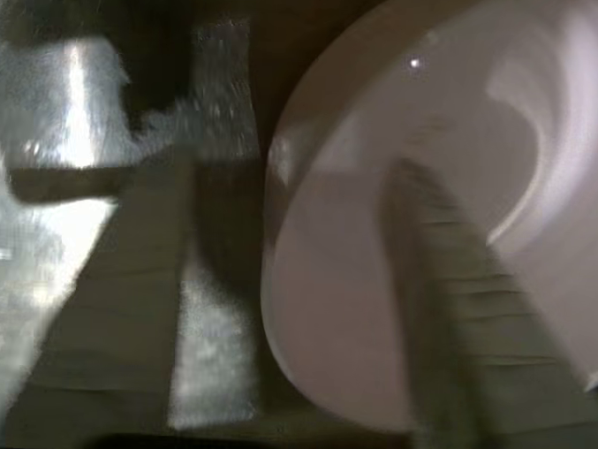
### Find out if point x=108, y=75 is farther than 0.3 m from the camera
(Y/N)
N

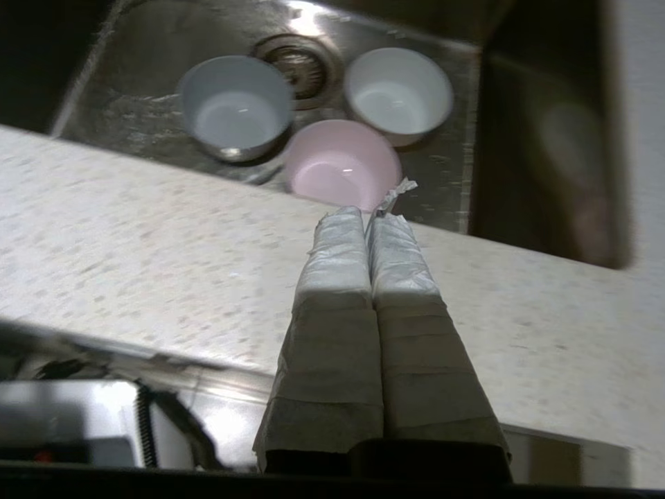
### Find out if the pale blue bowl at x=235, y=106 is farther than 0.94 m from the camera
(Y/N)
N

